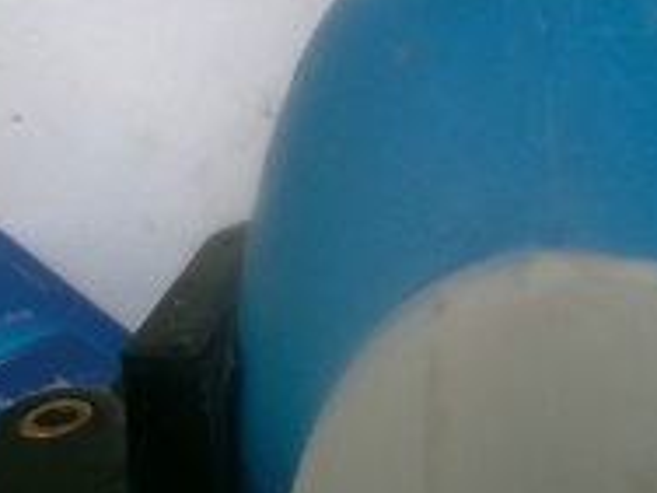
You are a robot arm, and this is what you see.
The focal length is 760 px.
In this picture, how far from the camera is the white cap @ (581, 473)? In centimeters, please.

5.0

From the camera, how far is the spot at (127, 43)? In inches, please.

17.6

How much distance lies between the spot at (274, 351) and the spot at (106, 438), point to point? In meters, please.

0.017

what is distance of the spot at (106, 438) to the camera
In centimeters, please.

7.0

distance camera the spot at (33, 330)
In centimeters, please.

39.0

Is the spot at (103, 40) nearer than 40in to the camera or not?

yep

